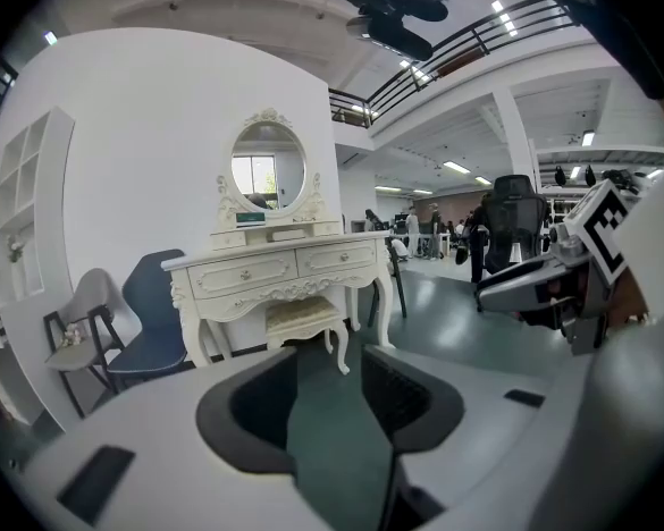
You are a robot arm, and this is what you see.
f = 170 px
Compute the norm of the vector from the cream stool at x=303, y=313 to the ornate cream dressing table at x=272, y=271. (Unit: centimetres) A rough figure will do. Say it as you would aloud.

Twenty-one centimetres

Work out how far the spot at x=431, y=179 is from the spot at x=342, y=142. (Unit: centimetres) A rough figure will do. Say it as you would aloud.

Two hundred eighty-two centimetres

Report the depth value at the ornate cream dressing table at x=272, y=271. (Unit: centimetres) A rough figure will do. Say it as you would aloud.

Forty-seven centimetres

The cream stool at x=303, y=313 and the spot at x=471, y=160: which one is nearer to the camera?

The cream stool at x=303, y=313

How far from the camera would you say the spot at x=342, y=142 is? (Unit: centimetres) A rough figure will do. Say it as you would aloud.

One hundred ninety-four centimetres

